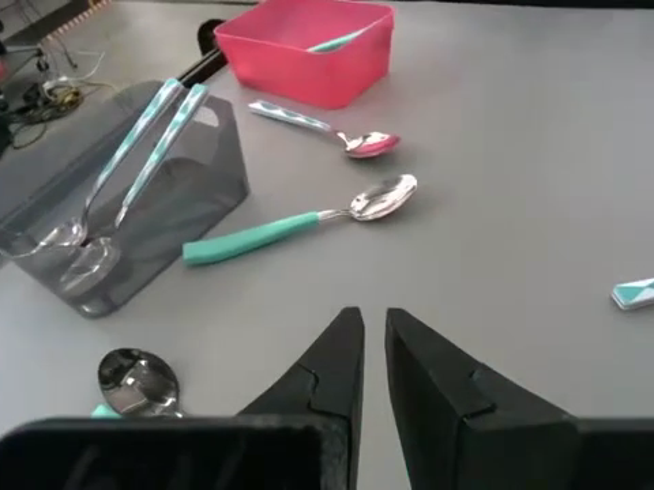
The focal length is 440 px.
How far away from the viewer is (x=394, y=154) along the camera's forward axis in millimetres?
410

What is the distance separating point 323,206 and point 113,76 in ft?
9.678

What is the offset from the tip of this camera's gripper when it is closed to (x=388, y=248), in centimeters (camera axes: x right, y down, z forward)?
(3.5, -1.7, 22.4)

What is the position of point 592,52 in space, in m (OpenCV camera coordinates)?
(0.287, -0.209, 0.471)

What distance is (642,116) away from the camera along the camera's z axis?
0.387 m

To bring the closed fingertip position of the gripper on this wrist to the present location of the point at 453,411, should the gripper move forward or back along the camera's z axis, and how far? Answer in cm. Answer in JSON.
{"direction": "back", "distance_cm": 4.9}

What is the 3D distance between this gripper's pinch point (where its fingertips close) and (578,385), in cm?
19.3

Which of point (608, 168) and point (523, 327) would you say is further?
point (608, 168)

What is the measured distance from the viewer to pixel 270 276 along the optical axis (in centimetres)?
33.4

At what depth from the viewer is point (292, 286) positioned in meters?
0.324

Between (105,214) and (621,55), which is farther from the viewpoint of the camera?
(621,55)

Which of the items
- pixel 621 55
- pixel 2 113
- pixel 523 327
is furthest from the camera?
pixel 2 113

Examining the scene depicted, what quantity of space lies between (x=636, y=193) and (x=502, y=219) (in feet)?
0.340

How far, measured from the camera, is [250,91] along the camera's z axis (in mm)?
541

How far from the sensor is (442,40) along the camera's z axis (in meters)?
0.548

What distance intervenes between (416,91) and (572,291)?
28.4 cm

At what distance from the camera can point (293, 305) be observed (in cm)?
31.2

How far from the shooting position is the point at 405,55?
53.9 centimetres

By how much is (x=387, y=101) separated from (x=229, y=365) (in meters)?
0.325

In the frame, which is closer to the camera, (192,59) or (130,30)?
(192,59)

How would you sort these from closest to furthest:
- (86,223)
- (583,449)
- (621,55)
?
(583,449), (86,223), (621,55)

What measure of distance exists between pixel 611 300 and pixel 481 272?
0.262 feet

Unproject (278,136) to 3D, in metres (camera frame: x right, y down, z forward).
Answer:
(-0.050, -0.113, 0.463)

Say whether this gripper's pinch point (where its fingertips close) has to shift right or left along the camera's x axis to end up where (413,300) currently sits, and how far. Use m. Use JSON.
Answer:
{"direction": "right", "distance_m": 0.047}

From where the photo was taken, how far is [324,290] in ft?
1.037

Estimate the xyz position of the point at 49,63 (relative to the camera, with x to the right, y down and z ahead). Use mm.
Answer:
(-1882, -1234, 3005)

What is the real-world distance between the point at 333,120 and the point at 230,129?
14.3cm
